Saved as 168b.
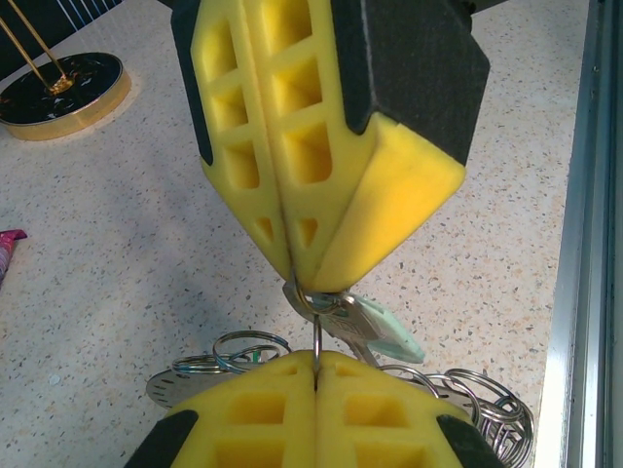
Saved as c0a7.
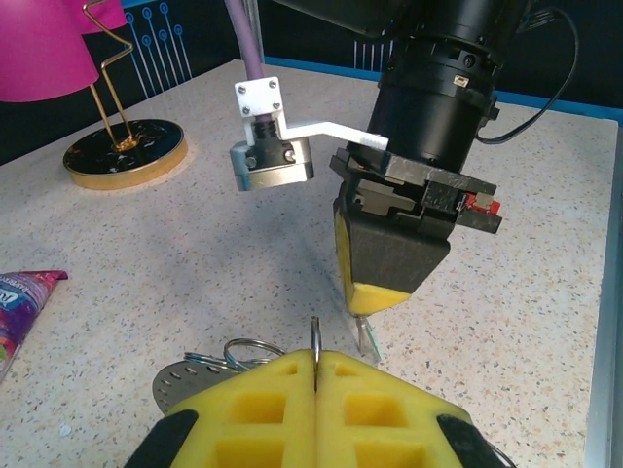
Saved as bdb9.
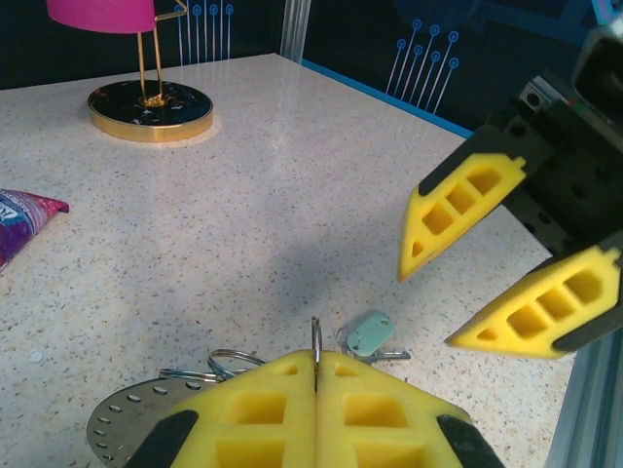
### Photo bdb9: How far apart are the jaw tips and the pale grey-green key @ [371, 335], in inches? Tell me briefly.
8.2 inches.

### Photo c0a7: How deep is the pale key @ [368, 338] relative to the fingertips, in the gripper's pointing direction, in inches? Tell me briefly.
5.9 inches ahead.

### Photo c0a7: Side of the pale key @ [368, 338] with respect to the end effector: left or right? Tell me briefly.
Hmm, right.

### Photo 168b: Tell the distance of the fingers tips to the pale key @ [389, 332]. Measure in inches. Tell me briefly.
0.8 inches away.

